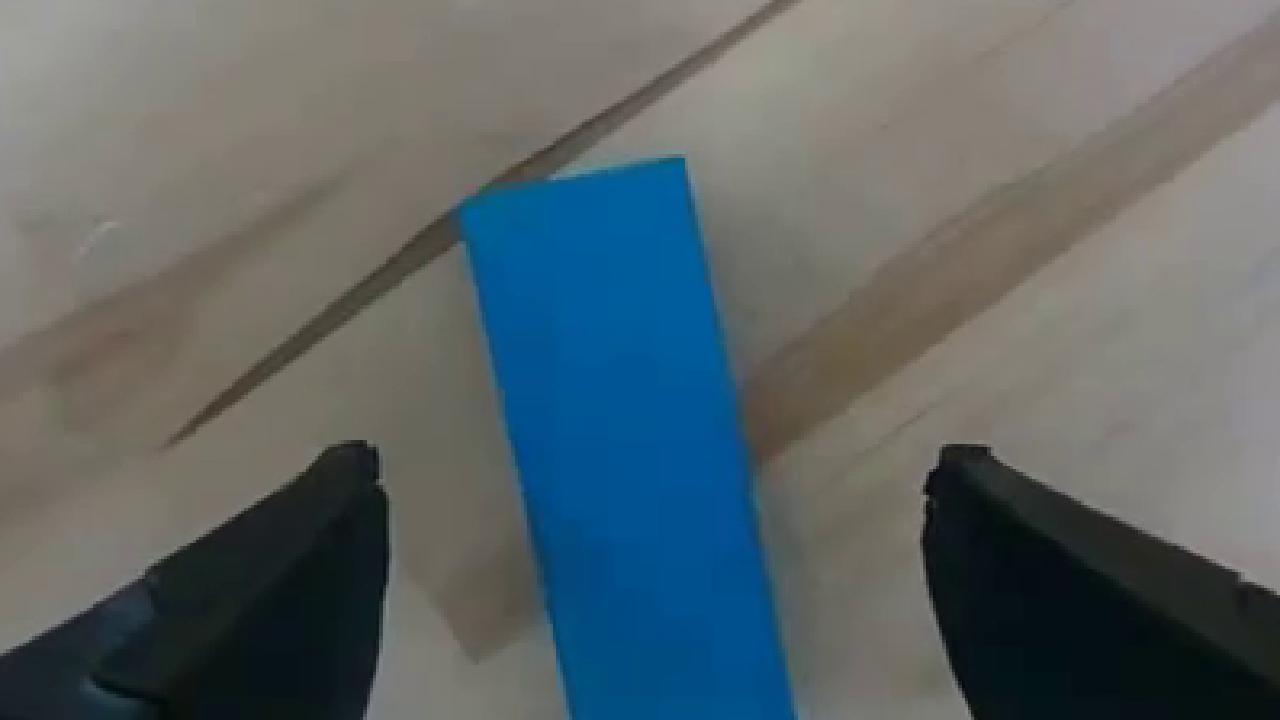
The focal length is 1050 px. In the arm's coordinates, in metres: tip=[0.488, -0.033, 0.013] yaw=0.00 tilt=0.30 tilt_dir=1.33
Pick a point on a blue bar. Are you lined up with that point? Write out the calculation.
Blue bar: pixel (625, 493)
Going straight down, the gripper lands at: (660, 488)
Gap right in the picture ≈ -0.004 m
Gap up in the picture ≈ -0.001 m
Picture right, in the arm's axes = (cos(yaw), sin(yaw)) = (cos(0.00), sin(0.00)) = (1.000, 0.000)
Picture up, in the arm's axes = (-sin(yaw), cos(yaw)) = (0.000, 1.000)
Move = gap right × picture right + gap up × picture up = -0.004 × (1.000, 0.000) + (-0.001) × (0.000, 1.000) = (-0.004, -0.001) m
Goal = tip + move = (0.488, -0.033) + (-0.004, -0.001) = (0.484, -0.034) m
Distance to move = √((-0.004)² + (-0.001)²) = 0.004 m
Lined up (within 0.02 m)? 0.004 < 0.02, so yes
